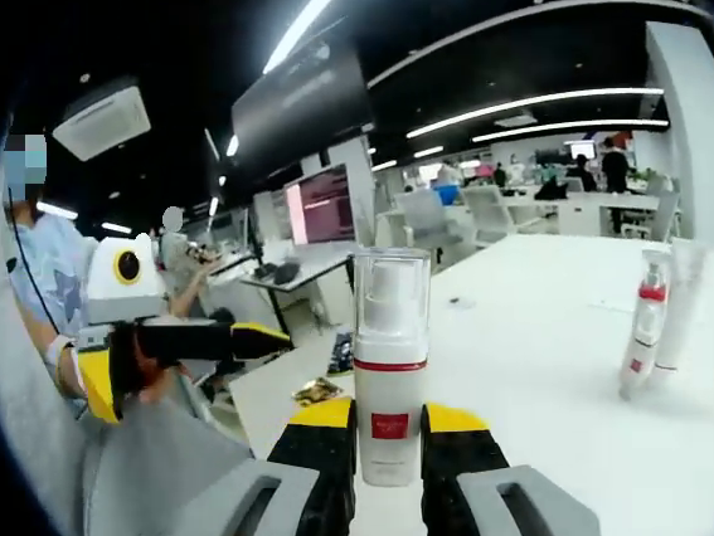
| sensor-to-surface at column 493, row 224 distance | 1.8m |
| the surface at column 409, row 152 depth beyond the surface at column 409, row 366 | 4.8m |
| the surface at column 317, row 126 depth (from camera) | 0.6m |
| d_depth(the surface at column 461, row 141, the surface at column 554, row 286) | 4.2m |
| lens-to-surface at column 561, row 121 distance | 3.4m |
